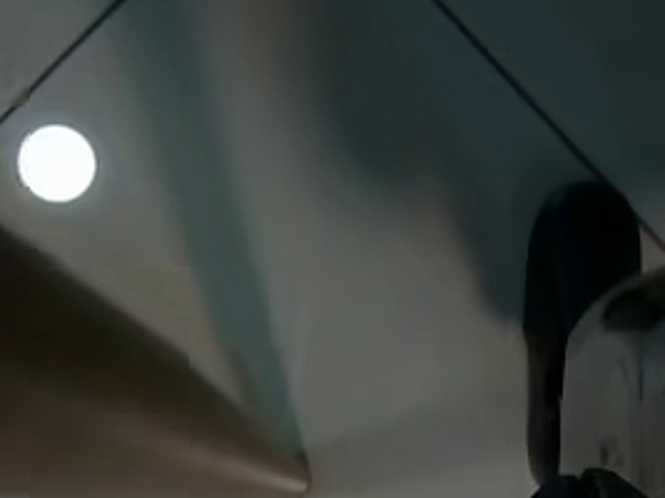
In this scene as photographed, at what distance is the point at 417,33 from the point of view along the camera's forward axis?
0.585 m

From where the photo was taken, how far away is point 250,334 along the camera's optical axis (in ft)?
2.013

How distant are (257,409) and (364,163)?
0.159 meters

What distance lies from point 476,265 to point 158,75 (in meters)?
0.206

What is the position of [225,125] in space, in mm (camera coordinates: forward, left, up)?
(605, 57, 67)

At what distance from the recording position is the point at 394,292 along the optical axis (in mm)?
599

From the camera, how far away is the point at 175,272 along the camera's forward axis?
2.021 ft

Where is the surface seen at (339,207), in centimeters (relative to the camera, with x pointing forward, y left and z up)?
(59.8, -0.6, 2.3)

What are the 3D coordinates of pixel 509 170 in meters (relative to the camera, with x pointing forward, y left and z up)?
(0.584, -0.101, 0.045)

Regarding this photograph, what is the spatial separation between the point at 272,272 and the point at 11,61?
0.599 ft

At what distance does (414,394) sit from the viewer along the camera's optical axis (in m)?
0.602

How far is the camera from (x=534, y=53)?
0.577 metres

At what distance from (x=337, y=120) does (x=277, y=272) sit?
0.306 ft

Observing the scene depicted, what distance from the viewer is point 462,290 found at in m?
0.594

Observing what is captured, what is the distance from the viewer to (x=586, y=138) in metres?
0.577

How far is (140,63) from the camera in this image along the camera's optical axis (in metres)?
0.610

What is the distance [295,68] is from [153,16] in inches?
3.23

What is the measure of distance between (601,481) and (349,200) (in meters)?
0.506
